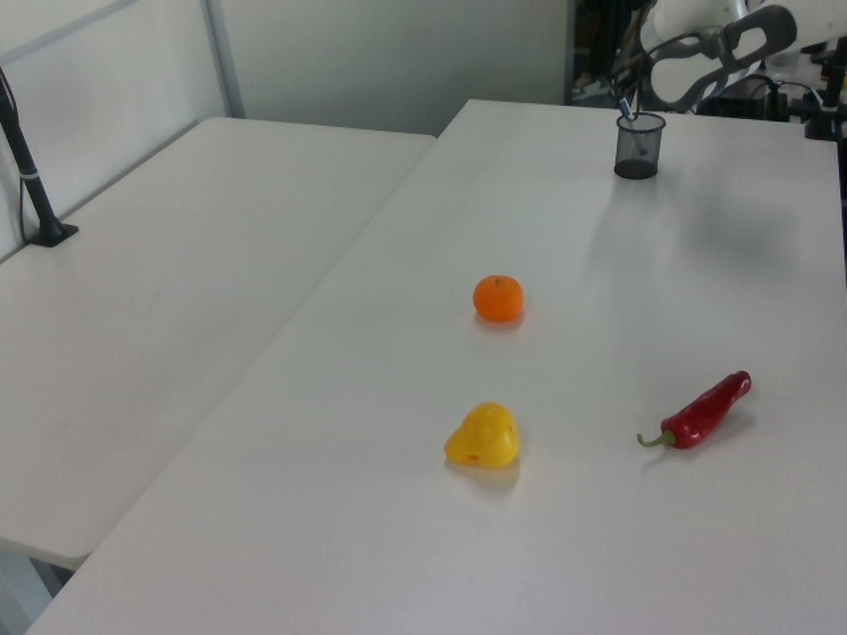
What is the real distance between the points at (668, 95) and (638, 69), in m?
0.196
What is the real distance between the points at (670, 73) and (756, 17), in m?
0.157
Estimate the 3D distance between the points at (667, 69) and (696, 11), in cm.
10.3
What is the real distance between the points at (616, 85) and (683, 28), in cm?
18.6
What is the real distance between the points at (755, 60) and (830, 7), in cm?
11.2
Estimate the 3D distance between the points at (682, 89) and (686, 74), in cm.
2.3
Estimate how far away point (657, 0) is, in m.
1.335
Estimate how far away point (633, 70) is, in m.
1.401
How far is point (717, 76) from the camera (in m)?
1.144
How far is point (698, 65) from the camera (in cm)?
115.8
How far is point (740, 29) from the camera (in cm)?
108.3
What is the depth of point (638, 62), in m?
1.380
